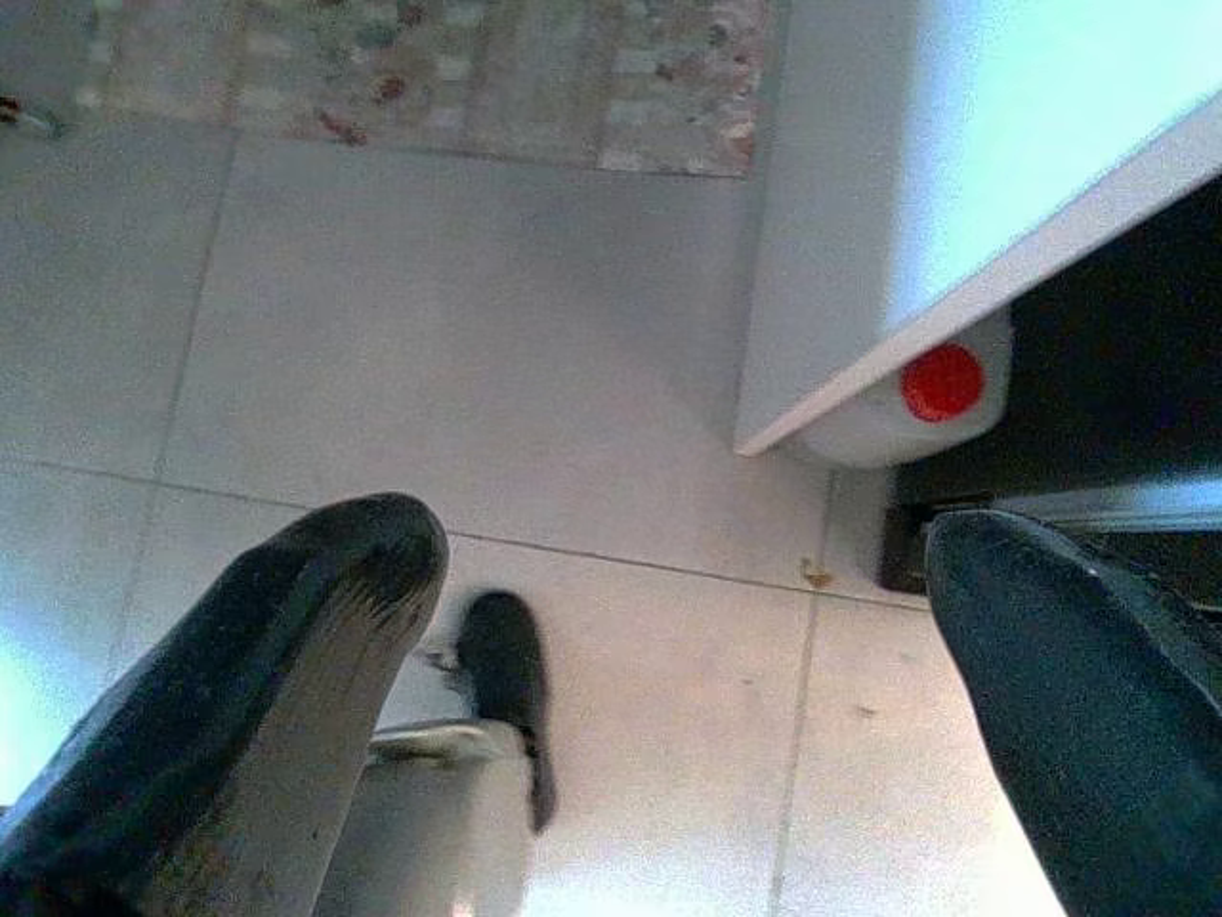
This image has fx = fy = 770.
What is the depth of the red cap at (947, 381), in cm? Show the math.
Real span ≈ 4.9 cm
Opposite edges: (905, 406), (980, 363)
Span in pixels = √((980 − 905)² + (406 − 363)²) = 86 px
Depth = focal length × real span ÷ span in pixels = 770 × 4.9 ÷ 86 = 43.9 cm
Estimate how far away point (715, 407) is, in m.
0.659
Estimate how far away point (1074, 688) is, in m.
0.072
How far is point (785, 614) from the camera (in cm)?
64.4
